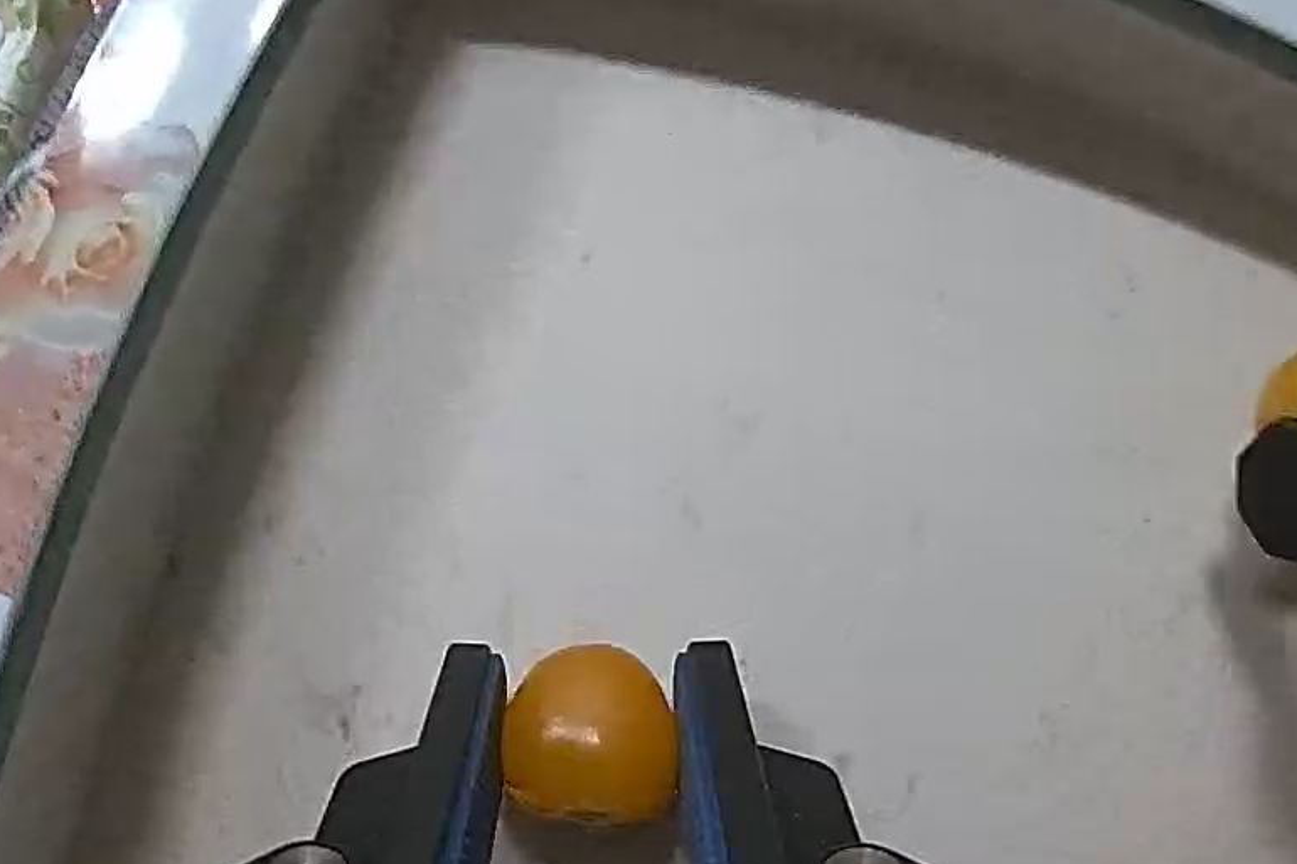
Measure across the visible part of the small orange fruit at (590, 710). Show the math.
True size: about 2.1 cm
Opposite edges: (590, 644), (590, 826)
Size in the image = 826 - 644 = 182 px
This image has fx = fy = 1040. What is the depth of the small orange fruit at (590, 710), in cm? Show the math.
Distance from the camera = focal length * true size / size in the image = 1040 * 2.1 / 182 = 12.0 cm
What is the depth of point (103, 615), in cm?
11.6
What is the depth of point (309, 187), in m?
0.14
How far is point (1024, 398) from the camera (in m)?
0.15
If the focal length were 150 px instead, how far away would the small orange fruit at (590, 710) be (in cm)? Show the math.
Distance from the camera = focal length * true size / size in the image = 150 * 2.1 / 182 = 1.7 cm
